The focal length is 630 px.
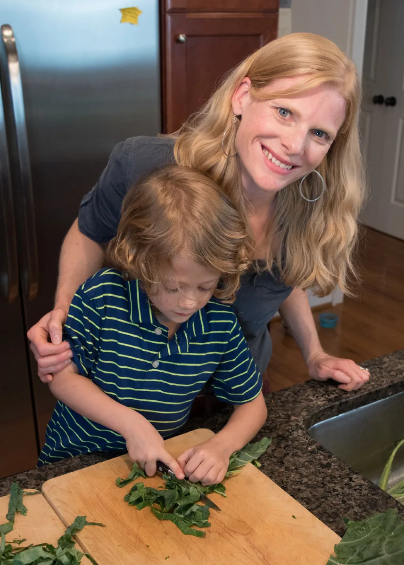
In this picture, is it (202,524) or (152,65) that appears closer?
(202,524)

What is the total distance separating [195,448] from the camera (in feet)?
3.50

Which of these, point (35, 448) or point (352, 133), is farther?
point (35, 448)

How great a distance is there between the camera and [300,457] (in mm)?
1132

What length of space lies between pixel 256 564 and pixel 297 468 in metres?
0.25

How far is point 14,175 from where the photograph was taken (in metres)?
1.96

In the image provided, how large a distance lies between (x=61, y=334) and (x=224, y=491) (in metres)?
0.39

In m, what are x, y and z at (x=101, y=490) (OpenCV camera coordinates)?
(-0.16, 0.33, 1.00)

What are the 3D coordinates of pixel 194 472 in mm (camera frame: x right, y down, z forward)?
(-12, 309, 1022)

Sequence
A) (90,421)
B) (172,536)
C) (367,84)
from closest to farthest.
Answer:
(172,536)
(90,421)
(367,84)

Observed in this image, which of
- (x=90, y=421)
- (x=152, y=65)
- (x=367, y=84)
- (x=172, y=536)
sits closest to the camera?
(x=172, y=536)

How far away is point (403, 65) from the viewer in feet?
15.1

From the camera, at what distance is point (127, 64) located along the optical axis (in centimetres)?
212

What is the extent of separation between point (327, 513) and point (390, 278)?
3.62 meters

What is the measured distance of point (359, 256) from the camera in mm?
4766

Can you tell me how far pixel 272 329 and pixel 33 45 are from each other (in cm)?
233

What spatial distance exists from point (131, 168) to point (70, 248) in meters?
0.23

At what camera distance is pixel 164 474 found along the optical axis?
103cm

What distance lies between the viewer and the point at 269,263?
1291mm

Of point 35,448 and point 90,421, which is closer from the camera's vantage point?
point 90,421

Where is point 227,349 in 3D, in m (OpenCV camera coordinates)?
(0.05, 0.13, 1.21)

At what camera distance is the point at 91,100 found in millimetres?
2068

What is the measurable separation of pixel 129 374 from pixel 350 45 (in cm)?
298
